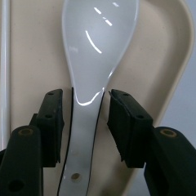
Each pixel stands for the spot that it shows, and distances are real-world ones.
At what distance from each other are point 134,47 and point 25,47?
71 mm

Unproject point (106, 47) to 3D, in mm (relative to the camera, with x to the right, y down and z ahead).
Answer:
(4, -26, 92)

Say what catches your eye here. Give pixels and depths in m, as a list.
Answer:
- glossy white ceramic spoon [94, 53]: 0.091 m

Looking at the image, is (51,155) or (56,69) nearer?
(51,155)

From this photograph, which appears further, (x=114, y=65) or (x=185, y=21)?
(x=185, y=21)

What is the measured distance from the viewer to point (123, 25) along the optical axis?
0.093m

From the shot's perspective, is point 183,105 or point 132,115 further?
point 183,105

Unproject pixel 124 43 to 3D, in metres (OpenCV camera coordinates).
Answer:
(0.013, -0.028, 0.095)

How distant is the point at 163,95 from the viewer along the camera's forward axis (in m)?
0.118

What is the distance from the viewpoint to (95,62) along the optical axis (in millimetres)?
91

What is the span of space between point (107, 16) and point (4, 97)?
0.074 meters

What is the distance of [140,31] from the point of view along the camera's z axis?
0.403 feet

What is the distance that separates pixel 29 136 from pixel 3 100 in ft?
0.165

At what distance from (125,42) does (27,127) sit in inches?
2.54

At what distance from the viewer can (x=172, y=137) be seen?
0.068m

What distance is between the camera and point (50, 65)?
0.109m

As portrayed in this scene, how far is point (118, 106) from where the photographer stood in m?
0.084

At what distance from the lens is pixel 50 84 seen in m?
0.109
